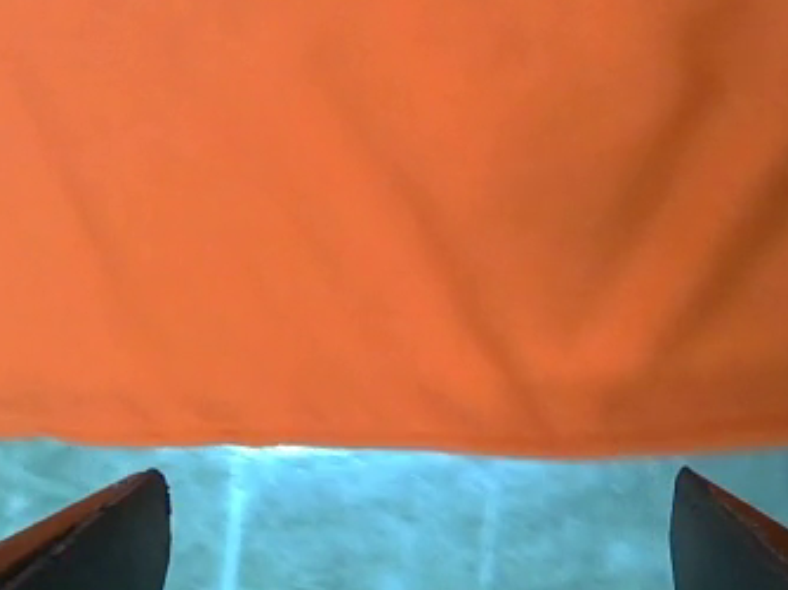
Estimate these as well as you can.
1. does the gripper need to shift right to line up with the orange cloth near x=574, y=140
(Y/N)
Y
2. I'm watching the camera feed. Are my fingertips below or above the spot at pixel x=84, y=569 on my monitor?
above
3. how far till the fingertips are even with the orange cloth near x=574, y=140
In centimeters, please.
9.5 centimeters
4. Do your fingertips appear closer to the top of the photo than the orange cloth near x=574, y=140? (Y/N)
N
